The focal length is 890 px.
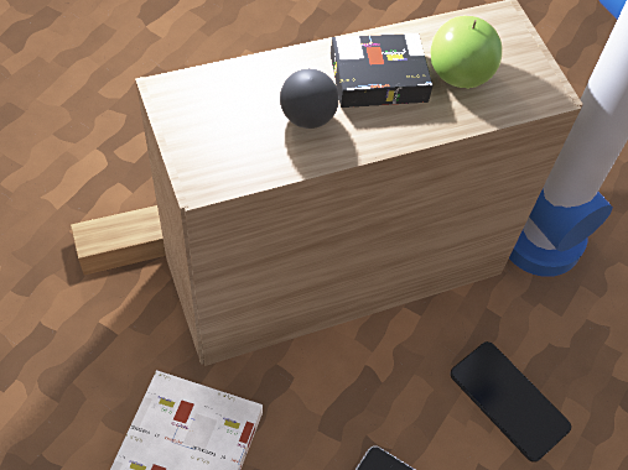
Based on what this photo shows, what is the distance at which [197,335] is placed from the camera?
1.043 meters

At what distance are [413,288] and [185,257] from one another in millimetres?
351

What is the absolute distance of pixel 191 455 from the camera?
40.36 inches

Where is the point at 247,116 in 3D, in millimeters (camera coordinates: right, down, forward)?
(-65, -115, 874)

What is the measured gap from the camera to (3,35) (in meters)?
1.376

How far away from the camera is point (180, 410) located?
105.3 cm

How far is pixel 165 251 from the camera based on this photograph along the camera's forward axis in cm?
117.2

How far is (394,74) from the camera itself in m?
0.878

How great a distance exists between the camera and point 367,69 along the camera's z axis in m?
0.879

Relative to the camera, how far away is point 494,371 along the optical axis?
1.120 metres

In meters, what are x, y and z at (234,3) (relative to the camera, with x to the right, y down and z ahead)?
(-0.126, -0.371, 1.441)

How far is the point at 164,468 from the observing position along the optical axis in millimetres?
1016

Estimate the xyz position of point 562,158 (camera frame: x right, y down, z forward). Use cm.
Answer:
(29.7, -9.1, 105.1)
